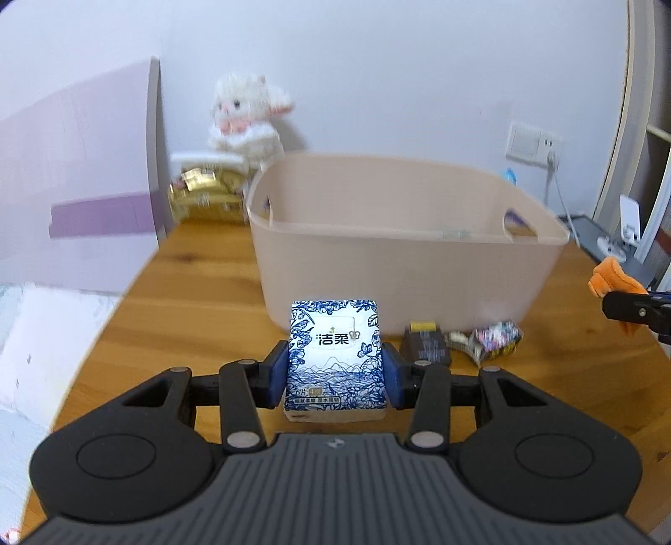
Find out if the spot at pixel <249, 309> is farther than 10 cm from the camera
Yes
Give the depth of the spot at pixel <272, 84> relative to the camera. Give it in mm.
Approximately 531 mm.
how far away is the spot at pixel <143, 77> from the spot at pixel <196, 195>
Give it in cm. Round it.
32 cm or so.
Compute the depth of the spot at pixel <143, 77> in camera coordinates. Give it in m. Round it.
It's roughly 0.44 m from the lens.
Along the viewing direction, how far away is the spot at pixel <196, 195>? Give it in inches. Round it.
The depth is 17 in.
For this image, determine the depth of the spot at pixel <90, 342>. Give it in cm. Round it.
About 52 cm.
